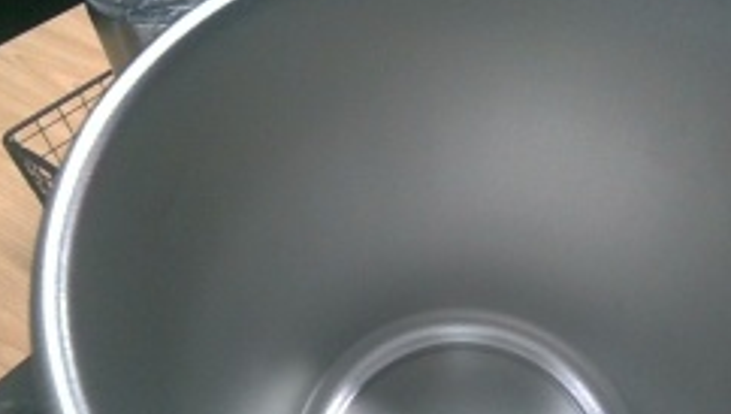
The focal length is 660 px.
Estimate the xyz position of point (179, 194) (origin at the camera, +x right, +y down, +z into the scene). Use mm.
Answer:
(-24, -1, 87)

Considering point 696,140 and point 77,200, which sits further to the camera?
point 696,140

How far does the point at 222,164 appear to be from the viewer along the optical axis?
9.3 cm

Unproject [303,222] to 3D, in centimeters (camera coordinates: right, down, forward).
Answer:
(-1.0, 0.3, 10.8)

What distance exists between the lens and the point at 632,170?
103 millimetres

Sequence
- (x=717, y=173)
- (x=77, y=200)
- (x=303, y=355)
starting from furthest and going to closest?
(x=303, y=355) → (x=717, y=173) → (x=77, y=200)

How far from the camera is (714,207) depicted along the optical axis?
9.5 cm

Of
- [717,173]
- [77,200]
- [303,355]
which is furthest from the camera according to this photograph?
[303,355]

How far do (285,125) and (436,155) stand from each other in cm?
2.8

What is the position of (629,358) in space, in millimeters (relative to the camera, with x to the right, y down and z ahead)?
(50, 28, 118)

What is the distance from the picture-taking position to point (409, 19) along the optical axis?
97 mm

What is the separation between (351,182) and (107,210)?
0.044 metres

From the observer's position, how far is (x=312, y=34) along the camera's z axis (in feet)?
0.308

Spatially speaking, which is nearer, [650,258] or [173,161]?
[173,161]

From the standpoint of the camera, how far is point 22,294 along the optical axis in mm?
372

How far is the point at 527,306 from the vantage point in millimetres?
131

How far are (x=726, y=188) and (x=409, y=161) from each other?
5.0 centimetres

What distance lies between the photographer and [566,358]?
130mm

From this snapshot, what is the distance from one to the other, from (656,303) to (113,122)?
8.9cm

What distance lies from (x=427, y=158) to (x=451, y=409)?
0.051m

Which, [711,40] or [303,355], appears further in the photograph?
[303,355]

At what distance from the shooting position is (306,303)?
11.5 cm

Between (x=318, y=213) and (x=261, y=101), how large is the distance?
23mm
